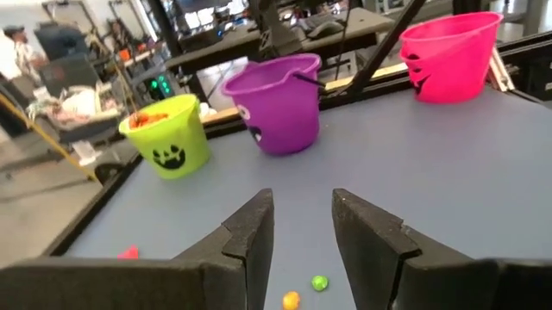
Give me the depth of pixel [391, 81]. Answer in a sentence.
In camera coordinates, pixel [391, 81] has a depth of 58.2 centimetres.
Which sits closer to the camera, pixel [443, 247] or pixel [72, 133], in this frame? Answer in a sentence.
Between pixel [443, 247] and pixel [72, 133], the one more in the foreground is pixel [443, 247].
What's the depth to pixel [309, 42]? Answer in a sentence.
From where the picture was taken, pixel [309, 42] is about 94.4 centimetres away.
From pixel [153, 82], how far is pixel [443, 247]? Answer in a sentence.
The distance of pixel [153, 82] from pixel [443, 247] is about 466.1 centimetres.
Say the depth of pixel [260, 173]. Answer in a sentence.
Pixel [260, 173] has a depth from the camera of 45.4 centimetres.
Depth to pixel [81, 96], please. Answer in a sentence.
The picture puts pixel [81, 96] at a depth of 265.3 centimetres.
